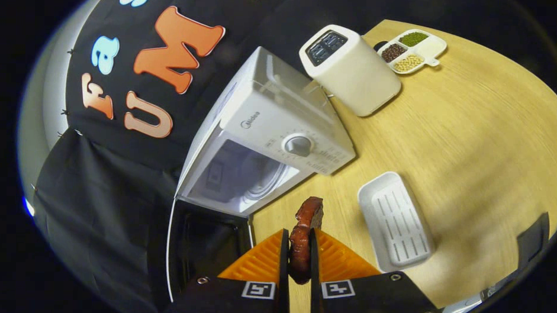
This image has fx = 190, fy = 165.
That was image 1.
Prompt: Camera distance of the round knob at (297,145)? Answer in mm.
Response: 272 millimetres

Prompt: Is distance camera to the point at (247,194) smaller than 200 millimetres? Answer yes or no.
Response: no

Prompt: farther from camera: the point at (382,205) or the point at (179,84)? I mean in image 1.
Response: the point at (179,84)

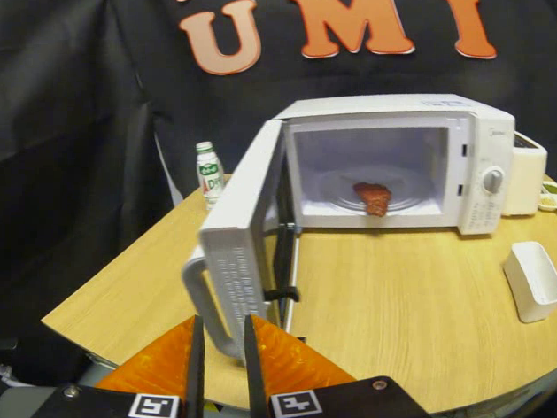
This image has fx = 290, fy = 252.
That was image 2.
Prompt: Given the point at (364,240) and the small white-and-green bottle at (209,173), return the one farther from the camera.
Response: the small white-and-green bottle at (209,173)

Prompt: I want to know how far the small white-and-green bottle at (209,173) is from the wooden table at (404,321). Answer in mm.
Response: 541 millimetres

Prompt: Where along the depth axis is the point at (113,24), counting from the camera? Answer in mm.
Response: 728 millimetres

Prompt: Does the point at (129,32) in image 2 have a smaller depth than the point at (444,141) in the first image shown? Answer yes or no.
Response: no

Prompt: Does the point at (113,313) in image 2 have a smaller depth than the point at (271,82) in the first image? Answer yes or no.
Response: no

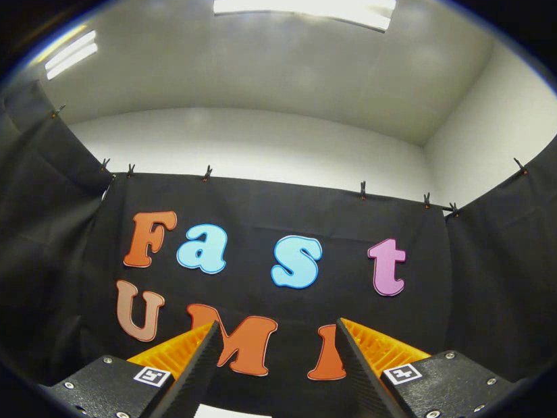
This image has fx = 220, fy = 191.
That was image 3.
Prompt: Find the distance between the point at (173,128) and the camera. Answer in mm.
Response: 2266 millimetres

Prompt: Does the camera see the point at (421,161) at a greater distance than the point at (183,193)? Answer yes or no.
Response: yes

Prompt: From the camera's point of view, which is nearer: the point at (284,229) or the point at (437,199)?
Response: the point at (284,229)

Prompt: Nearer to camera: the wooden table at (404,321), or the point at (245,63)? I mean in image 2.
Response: the wooden table at (404,321)

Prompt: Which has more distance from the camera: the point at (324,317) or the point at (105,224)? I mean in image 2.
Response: the point at (105,224)

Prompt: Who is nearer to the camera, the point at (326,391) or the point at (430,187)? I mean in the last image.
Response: the point at (326,391)

